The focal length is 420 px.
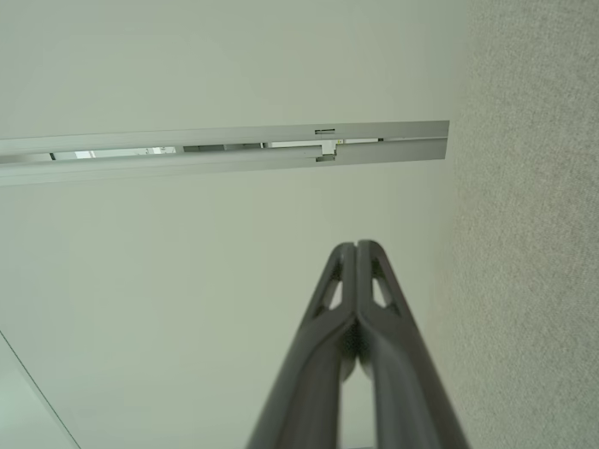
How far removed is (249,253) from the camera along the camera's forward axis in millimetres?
893

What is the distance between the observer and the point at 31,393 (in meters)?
1.161

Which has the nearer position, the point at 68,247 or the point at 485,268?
the point at 485,268

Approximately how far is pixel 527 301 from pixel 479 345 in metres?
0.096

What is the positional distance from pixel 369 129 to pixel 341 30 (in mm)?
170

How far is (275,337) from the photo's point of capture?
1027 millimetres

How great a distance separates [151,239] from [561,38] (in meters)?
0.818

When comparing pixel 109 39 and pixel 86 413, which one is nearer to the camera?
pixel 109 39

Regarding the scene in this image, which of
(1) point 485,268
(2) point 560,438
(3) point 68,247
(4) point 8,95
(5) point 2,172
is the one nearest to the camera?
(2) point 560,438

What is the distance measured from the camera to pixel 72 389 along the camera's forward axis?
1.150 m

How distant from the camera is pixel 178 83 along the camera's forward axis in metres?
0.706

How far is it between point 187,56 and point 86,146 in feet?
0.834

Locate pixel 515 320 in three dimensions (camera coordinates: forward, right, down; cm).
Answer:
(25.6, 13.7, 6.1)

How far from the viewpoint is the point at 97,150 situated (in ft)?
2.587

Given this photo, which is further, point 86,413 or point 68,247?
point 86,413

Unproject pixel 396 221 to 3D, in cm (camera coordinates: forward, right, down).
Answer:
(83.7, 19.7, -0.4)

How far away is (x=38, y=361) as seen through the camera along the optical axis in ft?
3.586

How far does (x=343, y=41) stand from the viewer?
25.86 inches

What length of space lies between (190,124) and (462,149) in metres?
0.522

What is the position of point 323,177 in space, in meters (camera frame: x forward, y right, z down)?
(0.790, 0.046, -0.088)

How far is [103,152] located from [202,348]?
1.700 ft

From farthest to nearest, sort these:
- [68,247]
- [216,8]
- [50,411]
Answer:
1. [50,411]
2. [68,247]
3. [216,8]

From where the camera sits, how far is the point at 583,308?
0.616 feet
